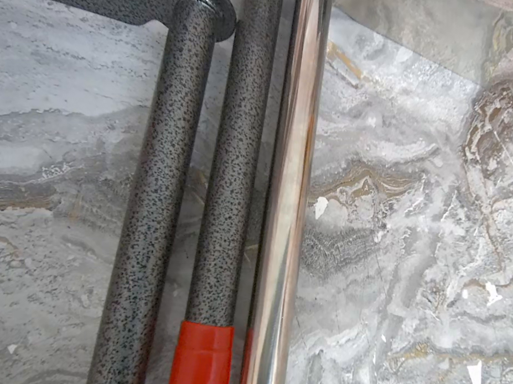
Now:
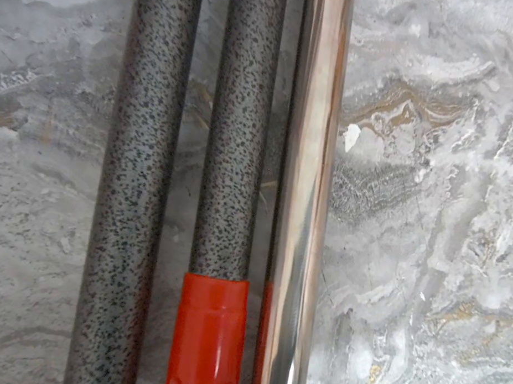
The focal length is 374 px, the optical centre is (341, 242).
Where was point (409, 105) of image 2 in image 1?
[367, 180]
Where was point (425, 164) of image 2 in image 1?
[383, 227]
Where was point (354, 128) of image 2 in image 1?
[322, 200]
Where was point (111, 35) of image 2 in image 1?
[129, 135]
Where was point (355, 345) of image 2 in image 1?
[326, 382]
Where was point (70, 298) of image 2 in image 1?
[86, 344]
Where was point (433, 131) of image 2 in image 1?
[388, 200]
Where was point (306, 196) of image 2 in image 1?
[281, 256]
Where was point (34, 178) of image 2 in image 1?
[63, 247]
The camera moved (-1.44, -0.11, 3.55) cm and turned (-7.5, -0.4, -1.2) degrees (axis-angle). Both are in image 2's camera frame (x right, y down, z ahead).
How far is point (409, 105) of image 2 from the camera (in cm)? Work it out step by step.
In image 1: (367, 180)
Lens distortion: small, but non-square pixels can throw off triangulation
Depth ~ 18.0 cm
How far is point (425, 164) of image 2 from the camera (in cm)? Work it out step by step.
In image 1: (383, 227)
Lens distortion: small
Corrected for the turn = (383, 227) rotated by (7.5, 0.4, 1.2) degrees = (387, 178)
Parallax in x = 387 - 425 = -38 px
Pixels from centre = 387 - 341 = 46 px
Depth = (focal length * move right - pixels from centre * move ahead) / parallax = (374 * (-1.44) - 46 * 3.55) / (-38) = (-538.56 - 163.3) / (-38) = -701.86 / (-38) = 18.5 cm
